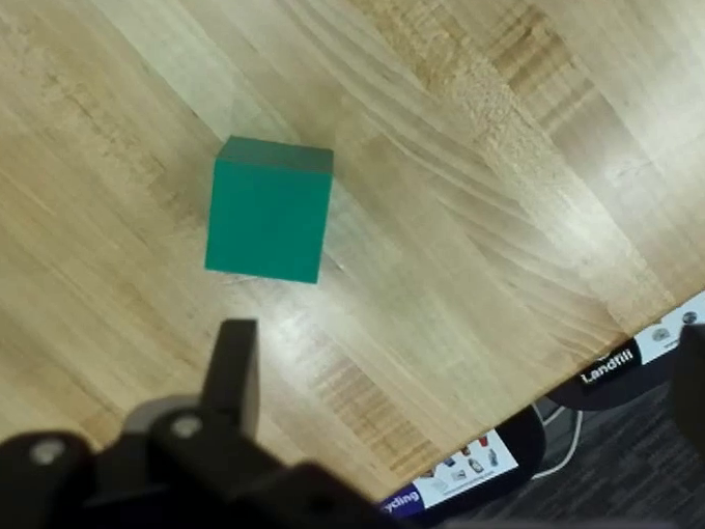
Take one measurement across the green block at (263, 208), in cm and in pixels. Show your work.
Real size ≈ 4.3 cm
Opposite edges: (211, 202), (327, 217)
Size in pixels = sqrt((327 - 211)^2 + (217 - 202)^2) = 117 px
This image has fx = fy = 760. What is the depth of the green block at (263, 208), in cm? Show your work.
Depth = focal length * real size / size in pixels = 760 * 4.3 / 117 = 27.9 cm
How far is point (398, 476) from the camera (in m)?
0.38
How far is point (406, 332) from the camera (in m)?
0.35
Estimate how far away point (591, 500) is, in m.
1.51
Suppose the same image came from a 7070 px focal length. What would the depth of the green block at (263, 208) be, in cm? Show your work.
Depth = focal length * real size / size in pixels = 7070 * 4.3 / 117 = 259.8 cm
